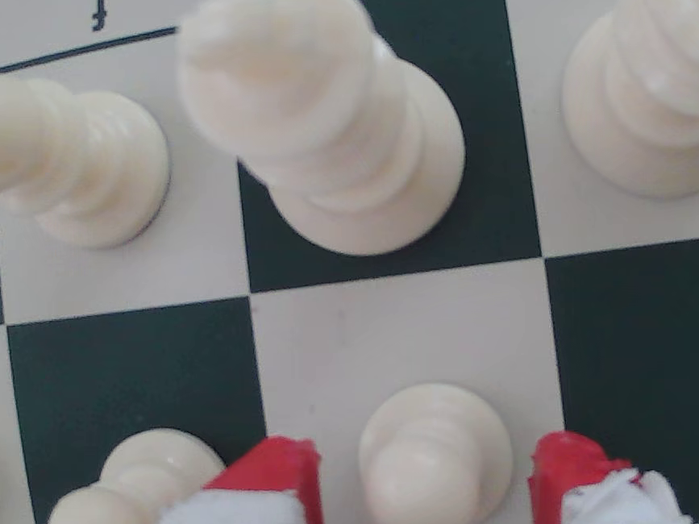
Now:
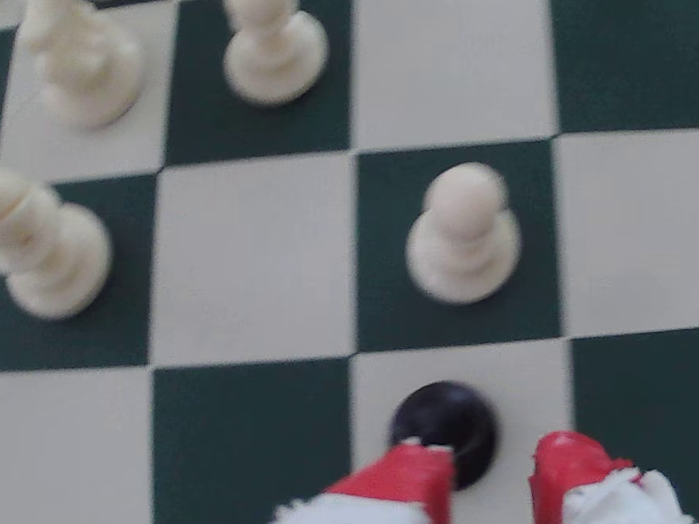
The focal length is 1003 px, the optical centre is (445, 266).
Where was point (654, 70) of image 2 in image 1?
out of view
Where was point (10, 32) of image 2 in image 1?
out of view
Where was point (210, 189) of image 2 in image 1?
out of view
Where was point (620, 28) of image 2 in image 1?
out of view
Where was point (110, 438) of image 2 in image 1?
out of view
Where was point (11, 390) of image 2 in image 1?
out of view
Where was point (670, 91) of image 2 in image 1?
out of view
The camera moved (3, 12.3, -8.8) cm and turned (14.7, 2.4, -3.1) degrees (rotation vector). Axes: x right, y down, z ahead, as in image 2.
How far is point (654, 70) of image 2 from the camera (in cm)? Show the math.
In image 1: out of view, so can't triangulate
Depth by eye ≈ 18.9 cm
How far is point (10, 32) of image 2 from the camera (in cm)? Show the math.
In image 1: out of view, so can't triangulate
Depth by eye ≈ 19.5 cm
